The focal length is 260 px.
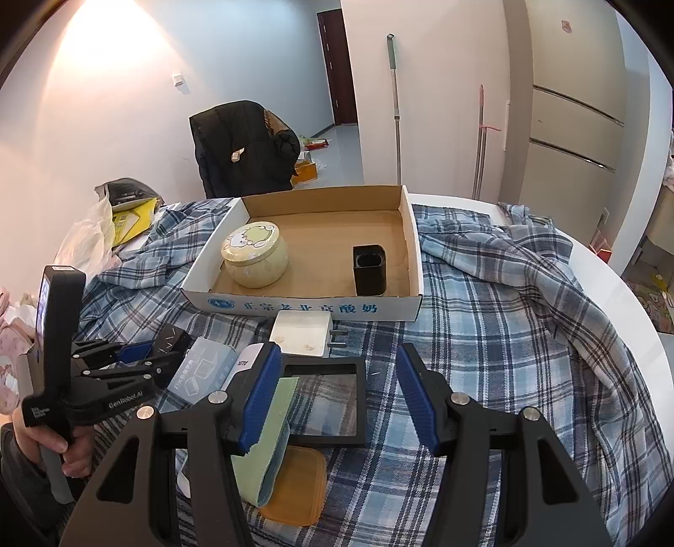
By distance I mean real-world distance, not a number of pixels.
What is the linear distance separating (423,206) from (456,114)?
50.50 inches

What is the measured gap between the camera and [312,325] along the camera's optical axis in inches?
8.42

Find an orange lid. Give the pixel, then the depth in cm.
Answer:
(295, 488), 13.6 cm

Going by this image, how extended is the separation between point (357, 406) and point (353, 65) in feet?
5.543

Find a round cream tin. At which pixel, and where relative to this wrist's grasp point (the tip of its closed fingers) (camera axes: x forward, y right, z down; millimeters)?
(255, 255), offset (119, -81, -62)

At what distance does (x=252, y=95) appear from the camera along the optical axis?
2.022m

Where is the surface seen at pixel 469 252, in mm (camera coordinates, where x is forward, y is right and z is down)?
(264, 151, -32)

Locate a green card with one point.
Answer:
(270, 429)

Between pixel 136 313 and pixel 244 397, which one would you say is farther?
pixel 136 313

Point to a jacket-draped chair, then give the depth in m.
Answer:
(244,147), 1.257 m

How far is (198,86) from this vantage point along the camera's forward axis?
4.692ft

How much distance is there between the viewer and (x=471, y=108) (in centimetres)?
107.7

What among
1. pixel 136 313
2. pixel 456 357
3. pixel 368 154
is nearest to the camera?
pixel 456 357

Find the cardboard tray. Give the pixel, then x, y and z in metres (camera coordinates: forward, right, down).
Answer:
(303, 305), at (0.221, -0.027, 0.021)

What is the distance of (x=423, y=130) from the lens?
50.91 inches

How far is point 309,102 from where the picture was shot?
300.0 centimetres

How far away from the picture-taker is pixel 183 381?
0.185 m

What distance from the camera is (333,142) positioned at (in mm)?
3111

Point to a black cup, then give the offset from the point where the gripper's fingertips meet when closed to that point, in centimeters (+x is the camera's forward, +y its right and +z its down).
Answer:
(370, 269), offset (9.7, 2.9, -4.6)

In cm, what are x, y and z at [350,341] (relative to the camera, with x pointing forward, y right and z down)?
(22.2, 1.3, 5.3)

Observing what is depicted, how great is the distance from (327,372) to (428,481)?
0.384 feet

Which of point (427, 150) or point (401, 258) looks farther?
point (427, 150)

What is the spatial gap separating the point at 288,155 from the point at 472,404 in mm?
1492
